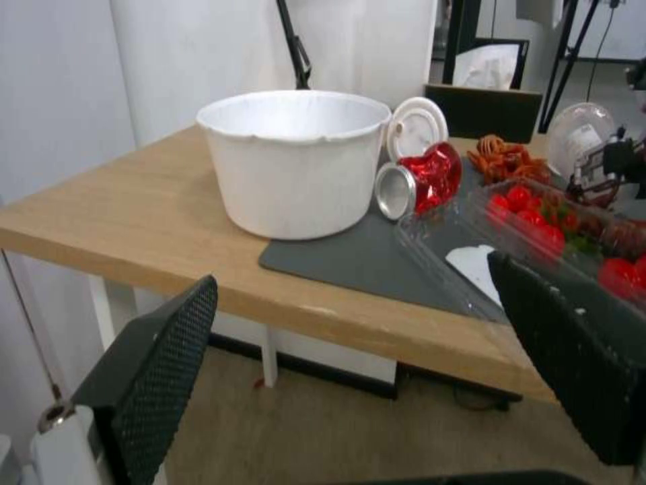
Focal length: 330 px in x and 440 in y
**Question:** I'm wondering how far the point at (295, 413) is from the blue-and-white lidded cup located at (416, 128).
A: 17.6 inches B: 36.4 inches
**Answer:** B

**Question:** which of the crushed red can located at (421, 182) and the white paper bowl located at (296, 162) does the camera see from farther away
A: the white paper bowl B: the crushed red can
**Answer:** B

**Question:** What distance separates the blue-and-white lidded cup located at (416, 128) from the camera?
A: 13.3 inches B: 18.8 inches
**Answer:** B

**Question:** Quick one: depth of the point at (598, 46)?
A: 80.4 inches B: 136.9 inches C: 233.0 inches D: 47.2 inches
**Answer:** A

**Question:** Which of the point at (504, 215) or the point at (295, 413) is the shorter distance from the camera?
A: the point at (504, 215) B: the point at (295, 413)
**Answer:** A

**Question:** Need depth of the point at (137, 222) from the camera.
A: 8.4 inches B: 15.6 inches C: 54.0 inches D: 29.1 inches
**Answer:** B

